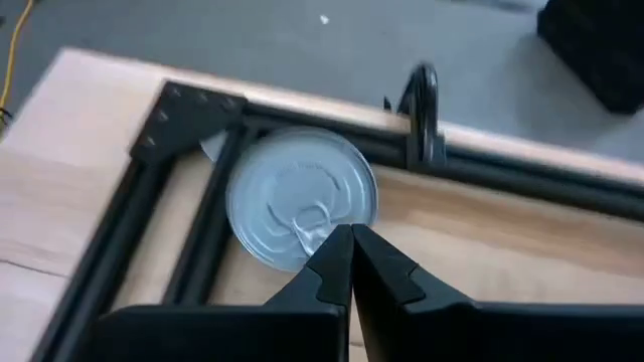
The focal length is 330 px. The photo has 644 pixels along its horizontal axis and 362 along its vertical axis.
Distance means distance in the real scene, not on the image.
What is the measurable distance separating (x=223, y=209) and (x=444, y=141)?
0.150 m

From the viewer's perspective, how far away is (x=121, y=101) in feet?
0.835

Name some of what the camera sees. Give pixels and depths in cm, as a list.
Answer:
- black frame rail (206, 233): 21.0 cm

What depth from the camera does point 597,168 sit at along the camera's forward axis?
0.231 m

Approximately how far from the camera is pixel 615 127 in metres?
1.100

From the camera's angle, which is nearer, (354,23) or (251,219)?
(251,219)

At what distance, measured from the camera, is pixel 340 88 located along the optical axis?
115.5 cm

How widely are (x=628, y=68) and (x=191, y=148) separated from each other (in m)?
1.361

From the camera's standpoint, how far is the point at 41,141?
9.49 inches

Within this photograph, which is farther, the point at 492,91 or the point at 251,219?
the point at 492,91

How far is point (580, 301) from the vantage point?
207mm

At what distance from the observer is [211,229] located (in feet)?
0.691

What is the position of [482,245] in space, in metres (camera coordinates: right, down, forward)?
(0.106, 0.042, 0.218)

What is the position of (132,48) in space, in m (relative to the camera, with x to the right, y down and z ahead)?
(-0.705, -0.496, 1.186)

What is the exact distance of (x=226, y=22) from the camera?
126.4cm

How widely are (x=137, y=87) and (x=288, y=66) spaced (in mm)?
993

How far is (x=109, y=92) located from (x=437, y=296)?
0.957 ft

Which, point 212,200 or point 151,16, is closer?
point 212,200
